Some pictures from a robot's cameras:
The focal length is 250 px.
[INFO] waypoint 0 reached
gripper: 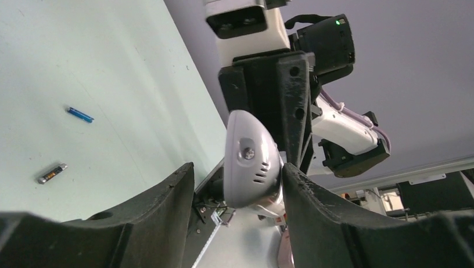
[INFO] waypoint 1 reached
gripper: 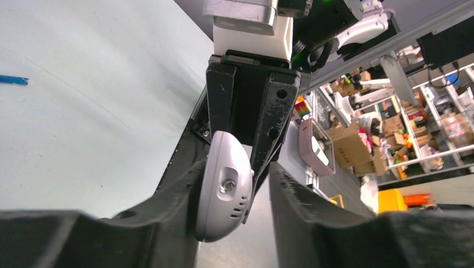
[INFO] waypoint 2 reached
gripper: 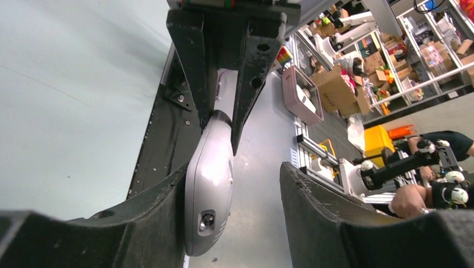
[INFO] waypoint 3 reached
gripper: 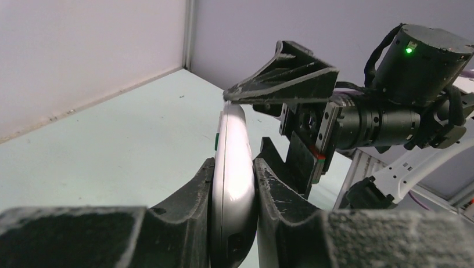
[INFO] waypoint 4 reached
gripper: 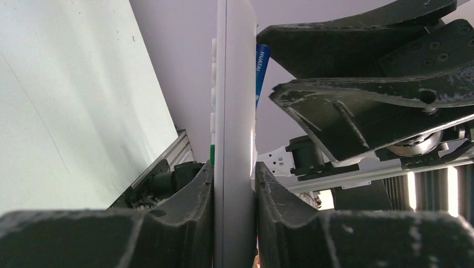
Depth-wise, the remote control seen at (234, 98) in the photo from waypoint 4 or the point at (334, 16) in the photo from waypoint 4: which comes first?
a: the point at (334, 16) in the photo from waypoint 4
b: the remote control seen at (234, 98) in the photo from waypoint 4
b
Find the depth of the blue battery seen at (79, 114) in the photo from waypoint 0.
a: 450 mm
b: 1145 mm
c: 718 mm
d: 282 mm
a
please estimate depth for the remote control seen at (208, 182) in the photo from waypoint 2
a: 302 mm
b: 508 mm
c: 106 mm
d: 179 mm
c
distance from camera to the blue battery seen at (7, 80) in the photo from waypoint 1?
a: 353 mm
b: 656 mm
a
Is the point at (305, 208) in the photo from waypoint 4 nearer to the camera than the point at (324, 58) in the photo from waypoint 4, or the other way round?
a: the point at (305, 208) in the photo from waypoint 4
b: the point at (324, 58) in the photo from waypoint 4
a
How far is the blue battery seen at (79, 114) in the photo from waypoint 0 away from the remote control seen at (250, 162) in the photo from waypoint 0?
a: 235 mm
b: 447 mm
b
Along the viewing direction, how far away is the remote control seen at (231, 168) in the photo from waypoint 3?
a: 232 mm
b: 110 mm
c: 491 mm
b
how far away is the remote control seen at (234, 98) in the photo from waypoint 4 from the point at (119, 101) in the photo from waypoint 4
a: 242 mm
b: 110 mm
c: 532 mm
c
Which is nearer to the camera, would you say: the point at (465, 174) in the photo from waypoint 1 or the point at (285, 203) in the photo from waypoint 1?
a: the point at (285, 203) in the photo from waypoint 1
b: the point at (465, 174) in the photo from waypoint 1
a
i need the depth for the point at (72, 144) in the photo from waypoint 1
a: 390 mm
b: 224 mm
a
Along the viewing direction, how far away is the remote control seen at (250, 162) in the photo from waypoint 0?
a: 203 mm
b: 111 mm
b
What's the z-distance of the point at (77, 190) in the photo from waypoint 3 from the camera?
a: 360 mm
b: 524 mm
b
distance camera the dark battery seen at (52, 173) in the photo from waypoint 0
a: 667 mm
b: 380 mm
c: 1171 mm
b
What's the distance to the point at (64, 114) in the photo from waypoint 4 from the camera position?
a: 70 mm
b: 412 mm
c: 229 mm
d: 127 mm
b
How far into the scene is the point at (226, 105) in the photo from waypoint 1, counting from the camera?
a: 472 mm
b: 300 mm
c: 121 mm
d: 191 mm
d
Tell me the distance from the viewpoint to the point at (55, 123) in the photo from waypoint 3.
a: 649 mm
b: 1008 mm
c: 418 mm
a
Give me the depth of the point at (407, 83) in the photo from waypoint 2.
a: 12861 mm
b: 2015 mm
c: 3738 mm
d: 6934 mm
c
